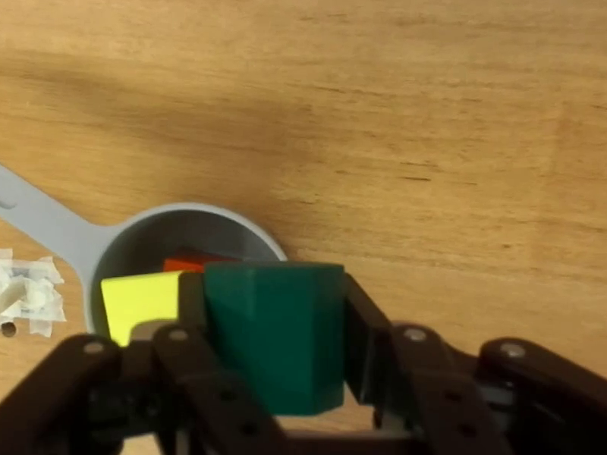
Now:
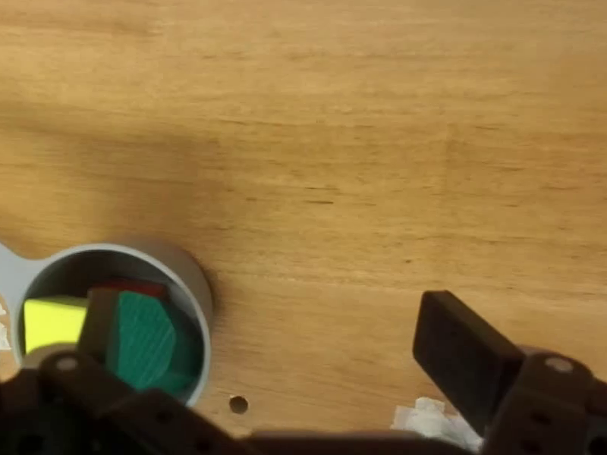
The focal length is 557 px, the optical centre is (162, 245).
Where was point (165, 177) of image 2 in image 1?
[249, 144]
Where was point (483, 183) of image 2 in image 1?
[595, 167]
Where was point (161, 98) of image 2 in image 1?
[253, 60]
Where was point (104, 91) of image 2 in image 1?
[191, 50]
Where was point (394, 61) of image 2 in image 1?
[510, 31]
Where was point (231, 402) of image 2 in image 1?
hidden
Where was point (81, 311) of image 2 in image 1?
[169, 275]
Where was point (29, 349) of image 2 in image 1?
[107, 314]
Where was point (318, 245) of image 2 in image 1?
[409, 224]
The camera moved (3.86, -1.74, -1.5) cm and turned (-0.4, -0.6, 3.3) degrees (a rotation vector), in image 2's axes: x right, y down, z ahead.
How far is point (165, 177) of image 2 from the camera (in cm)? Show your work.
Match in image 1: (249, 144)
Lens distortion: small
With the camera's turn undone = (249, 144) rotated by (0.4, 0.6, -3.3) degrees = (249, 135)
Disparity in x = 249 - 165 = 84 px
Pixels from centre = 249 - 162 = 87 px
Depth = (focal length × move right - pixels from centre × move ahead) / disparity = (557 × 3.86 - 87 × (-1.5)) / 84 = (2150.02 - (-130.5)) / 84 = 2280.52 / 84 = 27.1 cm
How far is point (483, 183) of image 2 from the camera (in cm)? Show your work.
Match in image 1: (595, 167)
Lens distortion: small
With the camera's turn undone = (595, 167) rotated by (0.4, 0.6, -3.3) degrees = (600, 137)
Disparity in x = 600 - 483 = 117 px
Pixels from centre = 600 - 162 = 438 px
Depth = (focal length × move right - pixels from centre × move ahead) / disparity = (557 × 3.86 - 438 × (-1.5)) / 117 = (2150.02 - (-657)) / 117 = 2807.02 / 117 = 24.0 cm
